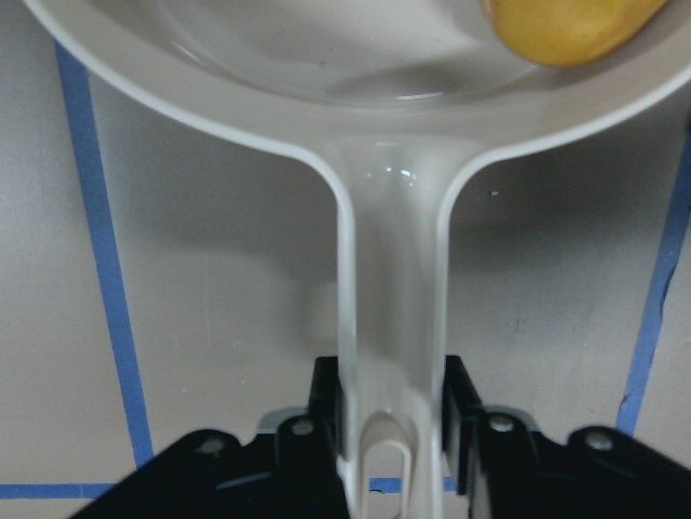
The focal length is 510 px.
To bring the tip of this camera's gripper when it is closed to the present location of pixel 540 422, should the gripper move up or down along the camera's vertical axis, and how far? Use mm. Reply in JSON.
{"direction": "down", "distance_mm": 41}

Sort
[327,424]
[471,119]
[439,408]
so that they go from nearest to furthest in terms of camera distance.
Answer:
[327,424], [439,408], [471,119]

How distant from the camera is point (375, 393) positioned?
0.498 feet

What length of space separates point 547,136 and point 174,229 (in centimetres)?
14.6

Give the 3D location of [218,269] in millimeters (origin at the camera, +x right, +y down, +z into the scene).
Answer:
(-57, 5, 213)

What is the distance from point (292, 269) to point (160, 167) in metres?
0.066

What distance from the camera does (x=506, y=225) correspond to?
0.209 meters

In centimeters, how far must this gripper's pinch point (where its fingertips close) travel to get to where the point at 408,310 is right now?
2.7

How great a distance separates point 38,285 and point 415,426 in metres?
0.169

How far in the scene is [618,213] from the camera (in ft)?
0.687

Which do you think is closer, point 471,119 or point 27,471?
point 471,119

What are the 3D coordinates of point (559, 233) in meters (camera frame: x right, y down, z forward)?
(0.086, -0.011, 0.211)

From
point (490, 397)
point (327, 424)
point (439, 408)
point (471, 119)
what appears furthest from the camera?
point (490, 397)

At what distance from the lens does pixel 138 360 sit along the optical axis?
8.95 inches

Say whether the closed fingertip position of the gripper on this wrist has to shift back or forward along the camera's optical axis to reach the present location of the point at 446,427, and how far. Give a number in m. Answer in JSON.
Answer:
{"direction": "back", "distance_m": 0.020}

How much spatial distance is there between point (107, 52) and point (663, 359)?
0.255 metres

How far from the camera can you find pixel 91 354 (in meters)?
0.225

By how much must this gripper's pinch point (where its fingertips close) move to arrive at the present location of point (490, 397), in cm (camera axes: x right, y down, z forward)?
(5.3, 2.7, 8.1)

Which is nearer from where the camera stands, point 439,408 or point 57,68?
point 439,408

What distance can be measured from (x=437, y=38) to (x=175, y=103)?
9.8cm

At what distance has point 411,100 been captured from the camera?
0.185 metres

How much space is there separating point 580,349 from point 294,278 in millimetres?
135

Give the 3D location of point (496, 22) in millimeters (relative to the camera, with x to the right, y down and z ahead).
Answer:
(43, -71, 152)

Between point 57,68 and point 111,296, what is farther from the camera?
point 111,296

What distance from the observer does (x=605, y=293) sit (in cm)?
22.2

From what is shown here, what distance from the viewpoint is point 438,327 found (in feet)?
0.462

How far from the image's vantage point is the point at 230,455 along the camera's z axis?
102mm
